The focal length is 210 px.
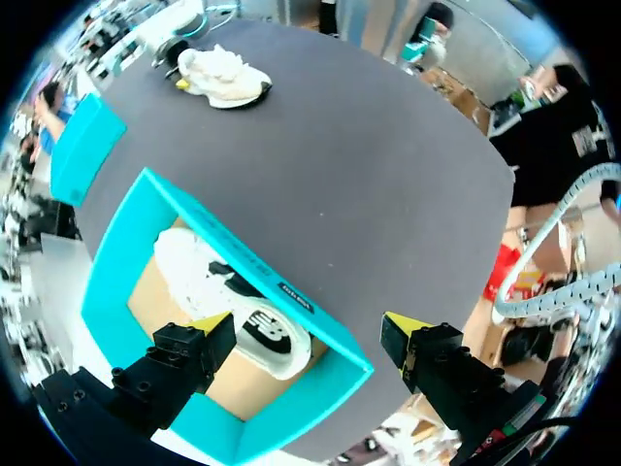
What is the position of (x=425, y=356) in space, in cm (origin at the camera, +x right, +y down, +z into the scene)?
(4.3, 4.4, 5.8)

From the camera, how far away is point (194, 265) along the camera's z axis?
244mm

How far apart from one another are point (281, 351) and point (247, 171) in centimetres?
30.2

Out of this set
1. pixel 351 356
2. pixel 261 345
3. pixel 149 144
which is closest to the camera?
pixel 351 356

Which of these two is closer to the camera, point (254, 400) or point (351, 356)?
point (351, 356)

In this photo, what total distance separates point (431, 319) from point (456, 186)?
285 mm

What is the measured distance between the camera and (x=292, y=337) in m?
0.22

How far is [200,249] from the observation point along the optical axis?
10.23 inches

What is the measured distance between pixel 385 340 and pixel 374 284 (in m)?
0.24

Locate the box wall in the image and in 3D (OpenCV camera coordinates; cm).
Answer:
[244, 263], at (-6.7, 2.6, 20.2)

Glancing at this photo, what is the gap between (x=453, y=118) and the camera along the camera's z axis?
38.4 centimetres

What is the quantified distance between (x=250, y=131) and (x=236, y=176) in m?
0.10

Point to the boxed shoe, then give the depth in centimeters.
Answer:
(224, 292), 22.5 centimeters

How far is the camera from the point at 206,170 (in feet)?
1.13

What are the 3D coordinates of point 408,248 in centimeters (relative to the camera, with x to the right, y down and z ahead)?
(17.6, 1.8, 33.5)

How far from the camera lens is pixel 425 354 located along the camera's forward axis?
0.192ft

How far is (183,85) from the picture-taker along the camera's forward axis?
342mm

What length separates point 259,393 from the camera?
0.29 m

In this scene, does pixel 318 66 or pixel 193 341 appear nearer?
pixel 193 341
